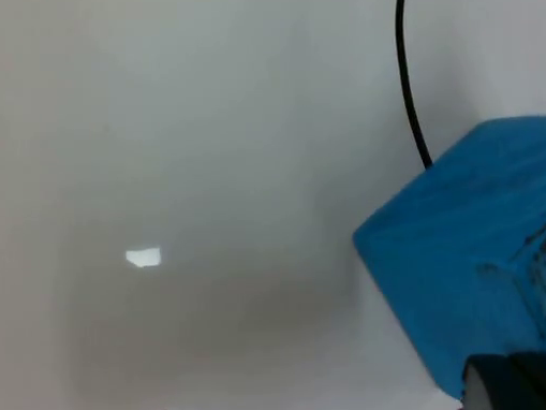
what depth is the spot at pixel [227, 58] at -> 0.148 meters
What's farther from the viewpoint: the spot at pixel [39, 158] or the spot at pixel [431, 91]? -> The spot at pixel [431, 91]
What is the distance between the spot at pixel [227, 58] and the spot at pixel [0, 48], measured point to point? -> 0.048 meters
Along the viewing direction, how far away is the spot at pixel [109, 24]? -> 0.135 meters
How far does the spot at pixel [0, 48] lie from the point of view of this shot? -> 0.125 meters
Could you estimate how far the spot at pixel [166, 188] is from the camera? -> 0.141 meters
